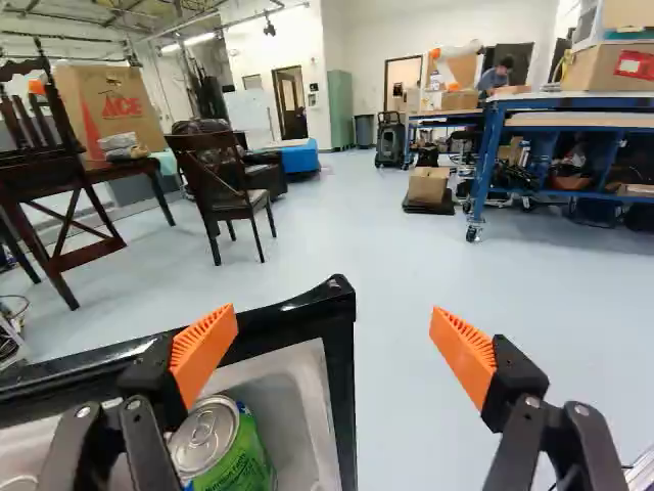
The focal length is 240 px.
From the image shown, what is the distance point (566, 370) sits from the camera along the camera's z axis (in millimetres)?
954

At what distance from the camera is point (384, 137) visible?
14.115ft

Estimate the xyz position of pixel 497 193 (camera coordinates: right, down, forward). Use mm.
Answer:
(1717, -654, 2611)

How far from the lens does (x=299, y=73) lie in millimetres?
6233

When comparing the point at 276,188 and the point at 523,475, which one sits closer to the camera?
the point at 523,475

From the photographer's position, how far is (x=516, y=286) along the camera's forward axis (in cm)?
142.1

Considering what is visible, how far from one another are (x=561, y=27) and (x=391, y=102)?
353.6cm

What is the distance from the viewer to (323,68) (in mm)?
5788

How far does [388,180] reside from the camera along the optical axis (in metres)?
3.804

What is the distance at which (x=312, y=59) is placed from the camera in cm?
579.6

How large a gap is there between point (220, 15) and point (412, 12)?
4.645 metres

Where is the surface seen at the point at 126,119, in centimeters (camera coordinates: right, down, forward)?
(-161.7, -103.9, 183.2)

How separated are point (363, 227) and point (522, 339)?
4.908 feet

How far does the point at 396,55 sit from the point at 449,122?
11.329 feet

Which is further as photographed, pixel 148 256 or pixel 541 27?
pixel 541 27

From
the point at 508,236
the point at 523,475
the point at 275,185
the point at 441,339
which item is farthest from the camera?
the point at 275,185

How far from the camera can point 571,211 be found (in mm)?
2209
